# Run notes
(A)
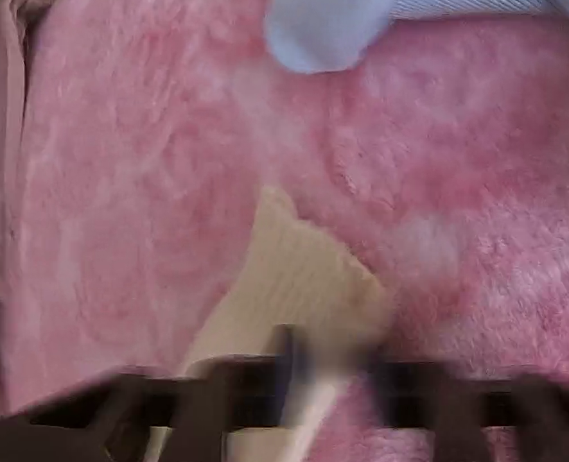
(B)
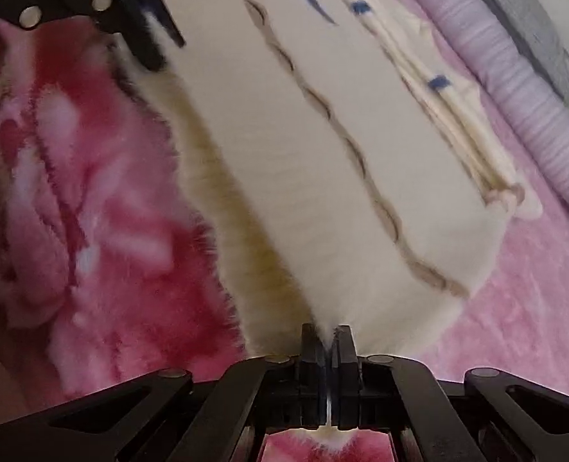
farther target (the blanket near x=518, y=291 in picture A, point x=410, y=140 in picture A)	point x=410, y=140 in picture A
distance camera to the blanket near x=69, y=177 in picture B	16cm
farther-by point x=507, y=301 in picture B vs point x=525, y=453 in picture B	29cm
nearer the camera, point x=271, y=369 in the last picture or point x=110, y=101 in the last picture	point x=271, y=369 in the last picture
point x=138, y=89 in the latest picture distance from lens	18cm
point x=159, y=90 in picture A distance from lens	32cm
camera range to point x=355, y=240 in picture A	19cm
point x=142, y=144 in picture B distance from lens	18cm
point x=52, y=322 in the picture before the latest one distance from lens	46cm
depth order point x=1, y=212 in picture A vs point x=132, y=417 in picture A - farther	point x=1, y=212 in picture A
